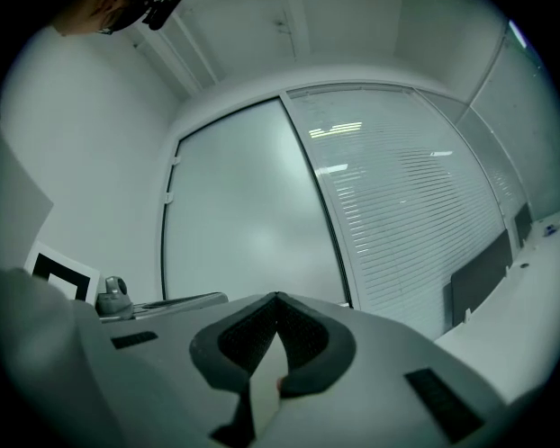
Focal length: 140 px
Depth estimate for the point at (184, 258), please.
23.7 inches.
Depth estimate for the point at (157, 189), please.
30.5 inches.
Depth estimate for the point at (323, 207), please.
20.6 inches.
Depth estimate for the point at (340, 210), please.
19.2 inches.
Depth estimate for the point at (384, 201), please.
18.3 inches.
